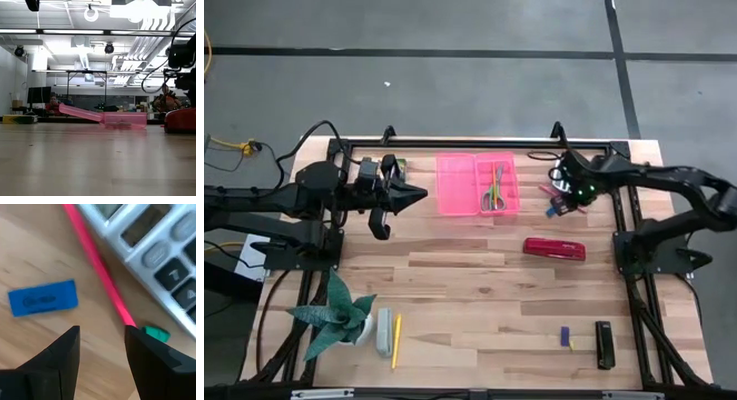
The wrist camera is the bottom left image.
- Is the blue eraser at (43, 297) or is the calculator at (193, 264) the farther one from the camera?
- The blue eraser.
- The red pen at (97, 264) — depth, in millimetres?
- 127 millimetres.
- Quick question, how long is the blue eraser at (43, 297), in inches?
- 2.1 inches.
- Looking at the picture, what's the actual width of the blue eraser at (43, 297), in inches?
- 0.8 inches.
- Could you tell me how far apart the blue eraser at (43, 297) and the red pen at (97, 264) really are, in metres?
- 0.049 metres.
